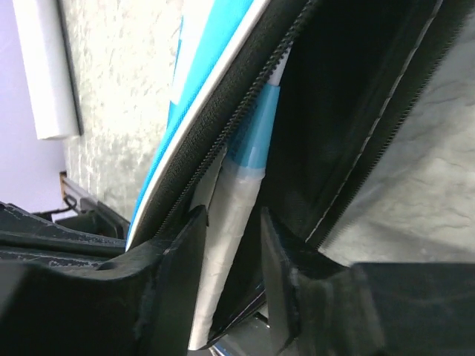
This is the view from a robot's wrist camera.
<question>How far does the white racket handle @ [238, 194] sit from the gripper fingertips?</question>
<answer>0.8 inches</answer>
